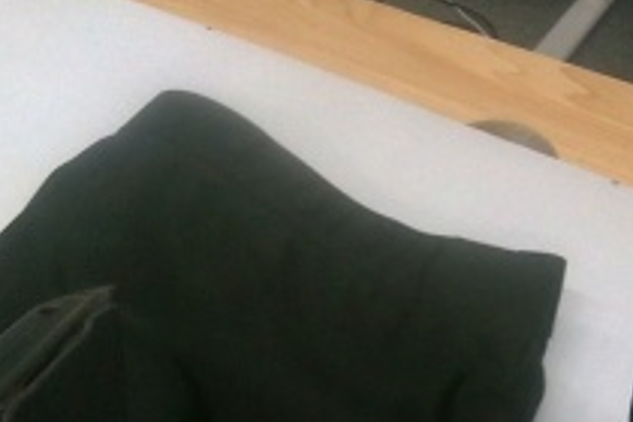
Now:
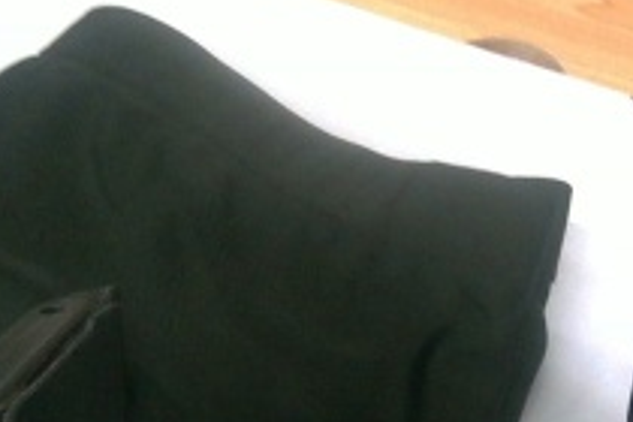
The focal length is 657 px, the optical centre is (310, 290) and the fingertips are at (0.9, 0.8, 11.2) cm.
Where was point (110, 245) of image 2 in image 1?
[191, 297]
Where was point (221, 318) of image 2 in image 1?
[282, 360]
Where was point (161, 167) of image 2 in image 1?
[230, 231]
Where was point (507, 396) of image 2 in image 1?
out of view
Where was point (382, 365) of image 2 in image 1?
[414, 402]
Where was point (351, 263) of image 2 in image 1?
[389, 317]
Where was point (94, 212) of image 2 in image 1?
[175, 267]
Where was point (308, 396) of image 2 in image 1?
out of view
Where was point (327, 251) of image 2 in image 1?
[369, 307]
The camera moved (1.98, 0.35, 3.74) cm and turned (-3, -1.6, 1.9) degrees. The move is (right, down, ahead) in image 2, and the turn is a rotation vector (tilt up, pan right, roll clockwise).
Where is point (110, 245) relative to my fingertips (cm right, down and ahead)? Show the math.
In image 1: (191, 297)
Lens distortion: small
Corrected for the turn = (191, 297) rotated by (3, 1.6, -1.9) degrees = (210, 266)
Shift in x = 210 - 110 = 100 px
Pixels from centre = 210 - 310 = -100 px
Depth = (focal length × move right - pixels from centre × move ahead) / shift = (657 × 1.98 - (-100) × 3.74) / 100 = (1300.86 - (-374)) / 100 = 1674.86 / 100 = 16.7 cm
Right of the camera = (x - centre x) × depth / focal length = (110 - 310) × 16.7 / 657 = -5.1 cm
Down from the camera = (y - centre y) × depth / focal length = (245 - 290) × 16.7 / 657 = -1.1 cm
From the fingertips = (right, down, depth) - fingertips = (-5.1, -1.1, 16.7) - (0.9, 0.8, 11.2) = (-6.0, -1.9, 5.5) cm
Would closing now pinch that exact spot? no
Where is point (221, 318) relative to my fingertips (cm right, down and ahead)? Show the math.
In image 1: (282, 360)
Lens distortion: small
Corrected for the turn = (282, 360) rotated by (3, 1.6, -1.9) degrees = (302, 326)
Shift in x = 302 - 221 = 81 px
Pixels from centre = 302 - 310 = -8 px
Depth = (focal length × move right - pixels from centre × move ahead) / shift = (657 × 1.98 - (-8) × 3.74) / 81 = (1300.86 - (-29.92)) / 81 = 1330.78 / 81 = 16.4 cm
Right of the camera = (x - centre x) × depth / focal length = (221 - 310) × 16.4 / 657 = -2.2 cm
Down from the camera = (y - centre y) × depth / focal length = (318 - 290) × 16.4 / 657 = 0.7 cm
From the fingertips = (right, down, depth) - fingertips = (-2.2, 0.7, 16.4) - (0.9, 0.8, 11.2) = (-3.1, -0.1, 5.2) cm
Would closing now pinch that exact spot? no
